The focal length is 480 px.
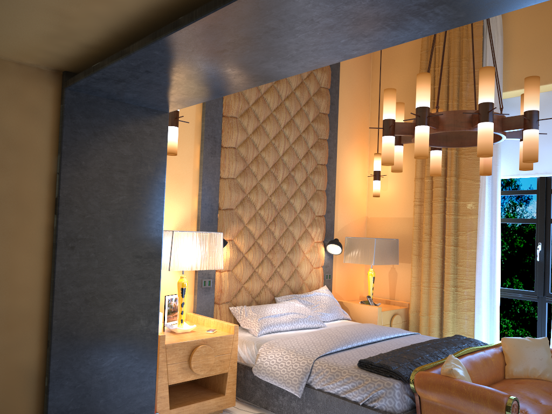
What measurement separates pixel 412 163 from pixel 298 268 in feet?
6.26

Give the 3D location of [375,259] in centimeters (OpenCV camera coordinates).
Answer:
(109, 46, 523)

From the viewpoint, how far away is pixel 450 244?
509cm

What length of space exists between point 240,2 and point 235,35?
0.23 metres

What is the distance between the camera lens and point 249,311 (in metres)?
4.45

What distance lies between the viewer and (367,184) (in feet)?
20.2

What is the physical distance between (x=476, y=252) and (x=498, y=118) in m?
2.22

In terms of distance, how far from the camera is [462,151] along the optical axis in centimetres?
510

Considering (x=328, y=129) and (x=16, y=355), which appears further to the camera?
(x=328, y=129)

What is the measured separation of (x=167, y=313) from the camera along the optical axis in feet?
13.1

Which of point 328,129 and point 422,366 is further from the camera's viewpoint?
point 328,129

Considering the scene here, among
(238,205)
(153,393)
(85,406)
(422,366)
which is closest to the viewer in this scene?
(85,406)

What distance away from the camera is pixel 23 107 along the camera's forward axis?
2.25 m

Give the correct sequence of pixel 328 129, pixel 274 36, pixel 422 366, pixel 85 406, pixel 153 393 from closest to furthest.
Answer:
pixel 274 36 → pixel 85 406 → pixel 153 393 → pixel 422 366 → pixel 328 129

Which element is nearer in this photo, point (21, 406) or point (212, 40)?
point (212, 40)

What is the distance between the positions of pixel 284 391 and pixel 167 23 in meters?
2.79

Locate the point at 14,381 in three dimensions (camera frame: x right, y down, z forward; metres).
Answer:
(-1.22, 0.77, 2.23)

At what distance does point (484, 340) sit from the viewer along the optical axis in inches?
191

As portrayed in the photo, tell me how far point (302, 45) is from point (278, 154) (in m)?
3.29

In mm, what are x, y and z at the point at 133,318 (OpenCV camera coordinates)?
(-775, 554, 2599)

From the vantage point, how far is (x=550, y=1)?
470cm

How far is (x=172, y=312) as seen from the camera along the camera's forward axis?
13.3 ft

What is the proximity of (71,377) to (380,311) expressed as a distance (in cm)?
354
